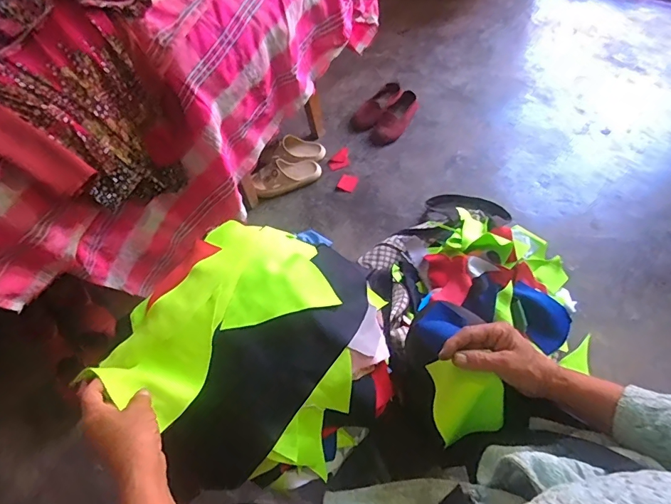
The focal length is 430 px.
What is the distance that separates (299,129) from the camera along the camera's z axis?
4.680 feet

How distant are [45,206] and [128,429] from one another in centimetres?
51.4

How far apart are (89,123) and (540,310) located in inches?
37.44

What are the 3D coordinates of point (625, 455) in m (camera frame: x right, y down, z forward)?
(0.277, 0.194, 0.415)

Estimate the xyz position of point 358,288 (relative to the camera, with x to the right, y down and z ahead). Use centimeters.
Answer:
(3.1, 4.9, 57.9)

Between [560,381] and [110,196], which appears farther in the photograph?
[110,196]

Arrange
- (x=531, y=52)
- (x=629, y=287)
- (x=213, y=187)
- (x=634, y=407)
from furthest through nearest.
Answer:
(x=531, y=52), (x=629, y=287), (x=213, y=187), (x=634, y=407)

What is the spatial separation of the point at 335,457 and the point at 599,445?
28.9 centimetres

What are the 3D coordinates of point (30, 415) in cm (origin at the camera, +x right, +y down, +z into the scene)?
(-69.3, 37.1, 98.5)

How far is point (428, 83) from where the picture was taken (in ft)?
5.182

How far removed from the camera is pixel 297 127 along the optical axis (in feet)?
4.670

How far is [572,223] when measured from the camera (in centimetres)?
115.9

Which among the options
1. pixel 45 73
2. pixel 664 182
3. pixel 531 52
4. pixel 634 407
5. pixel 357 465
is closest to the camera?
pixel 634 407

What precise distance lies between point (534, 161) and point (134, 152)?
109.6cm

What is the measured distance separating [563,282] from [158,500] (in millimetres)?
953

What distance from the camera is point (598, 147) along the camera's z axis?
1.312 meters

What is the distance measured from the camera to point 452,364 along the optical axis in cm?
48.1

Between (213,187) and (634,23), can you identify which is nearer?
(213,187)

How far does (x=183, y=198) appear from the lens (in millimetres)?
968

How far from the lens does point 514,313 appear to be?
3.073 feet

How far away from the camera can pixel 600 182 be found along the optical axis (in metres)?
1.243

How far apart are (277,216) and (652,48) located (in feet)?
4.883

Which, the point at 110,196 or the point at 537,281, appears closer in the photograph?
the point at 110,196
